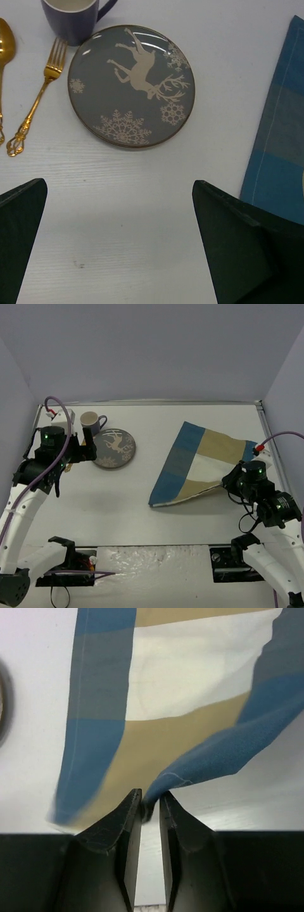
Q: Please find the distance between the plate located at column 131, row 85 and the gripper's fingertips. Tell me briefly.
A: About 30.3 centimeters.
